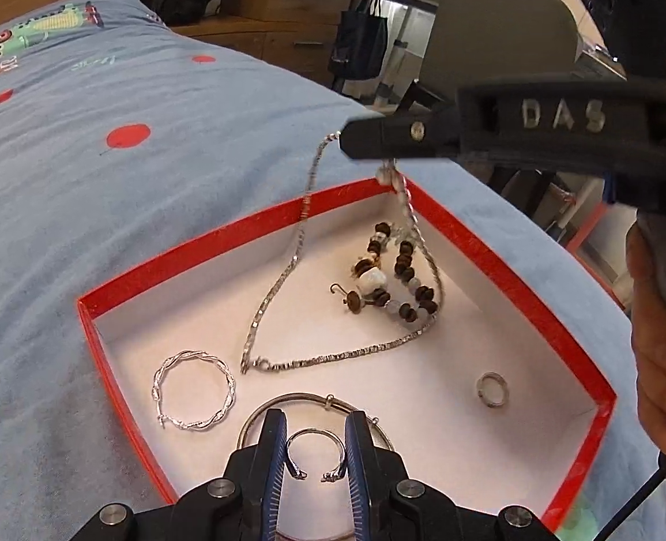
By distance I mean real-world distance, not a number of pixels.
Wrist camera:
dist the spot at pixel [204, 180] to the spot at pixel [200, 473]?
Around 0.197m.
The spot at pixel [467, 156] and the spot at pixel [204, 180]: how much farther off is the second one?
Around 0.152m.
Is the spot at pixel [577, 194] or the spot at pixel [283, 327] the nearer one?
The spot at pixel [283, 327].
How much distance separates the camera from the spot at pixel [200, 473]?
Around 0.122m.
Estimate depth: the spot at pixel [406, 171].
Around 0.321m.
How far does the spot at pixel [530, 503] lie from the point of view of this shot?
Around 0.135m.
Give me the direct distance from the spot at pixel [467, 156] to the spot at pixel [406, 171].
Around 0.241m.
